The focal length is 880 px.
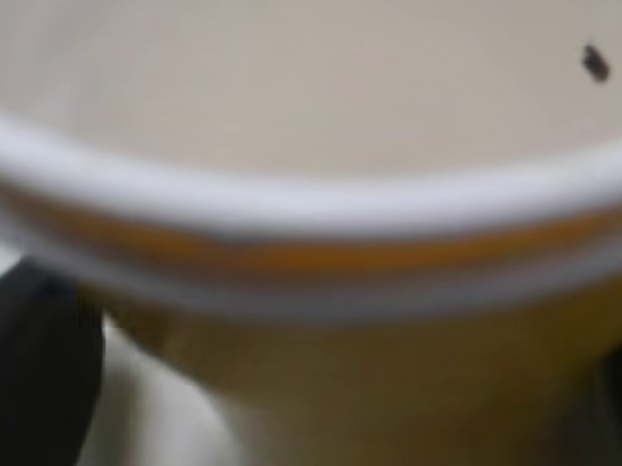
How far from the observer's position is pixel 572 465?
0.108 meters

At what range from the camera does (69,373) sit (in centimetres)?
11.3

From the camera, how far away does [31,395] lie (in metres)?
0.102

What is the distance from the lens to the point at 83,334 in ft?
0.386

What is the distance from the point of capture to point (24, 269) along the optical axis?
0.359 feet

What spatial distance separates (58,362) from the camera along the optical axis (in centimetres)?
10.9

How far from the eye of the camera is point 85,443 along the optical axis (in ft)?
0.394
